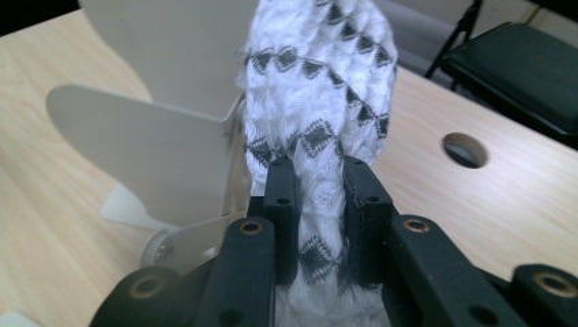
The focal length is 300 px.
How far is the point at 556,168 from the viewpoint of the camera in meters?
0.313

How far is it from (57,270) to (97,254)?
0.028 metres

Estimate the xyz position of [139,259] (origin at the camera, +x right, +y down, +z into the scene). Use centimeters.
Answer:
(-11.7, 7.6, 23.2)

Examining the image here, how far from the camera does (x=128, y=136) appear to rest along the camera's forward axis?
143 mm

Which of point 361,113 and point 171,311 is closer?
point 171,311

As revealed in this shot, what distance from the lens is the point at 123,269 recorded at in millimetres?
227

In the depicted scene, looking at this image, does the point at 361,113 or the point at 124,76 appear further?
the point at 124,76

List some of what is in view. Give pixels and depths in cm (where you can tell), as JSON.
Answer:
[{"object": "sock", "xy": [321, 102], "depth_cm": 10.6}, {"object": "white curved panel", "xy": [164, 157]}]

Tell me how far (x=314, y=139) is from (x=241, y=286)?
56mm

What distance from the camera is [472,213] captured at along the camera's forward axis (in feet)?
0.903

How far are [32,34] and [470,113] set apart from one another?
578mm

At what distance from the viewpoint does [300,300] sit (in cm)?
8.0

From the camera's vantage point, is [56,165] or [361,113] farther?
[56,165]

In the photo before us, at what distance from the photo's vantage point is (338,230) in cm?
8.4

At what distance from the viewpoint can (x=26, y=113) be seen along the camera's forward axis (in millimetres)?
313

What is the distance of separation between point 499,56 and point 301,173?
1.011 metres

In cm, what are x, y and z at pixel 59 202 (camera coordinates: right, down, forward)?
(-20.0, 3.4, 25.7)

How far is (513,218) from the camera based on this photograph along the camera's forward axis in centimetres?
27.4
